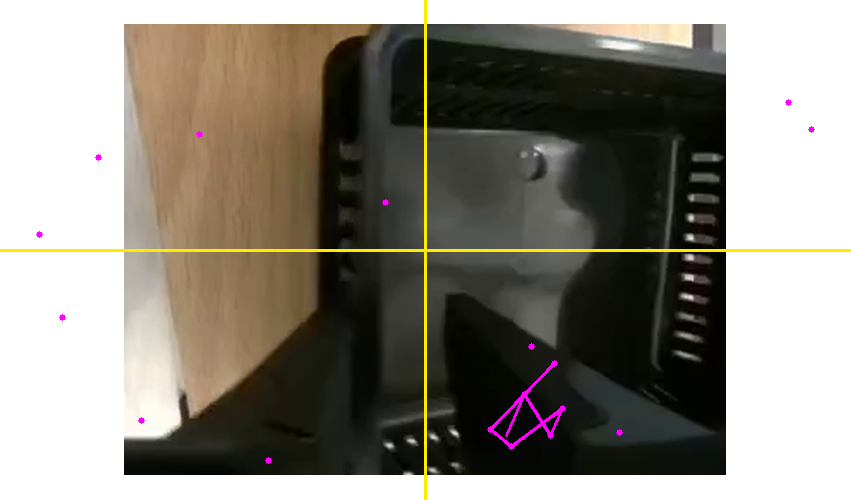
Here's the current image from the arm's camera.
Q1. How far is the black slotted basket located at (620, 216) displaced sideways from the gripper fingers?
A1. 8.2 cm right

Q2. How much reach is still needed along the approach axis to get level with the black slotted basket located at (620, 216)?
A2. 9.2 cm

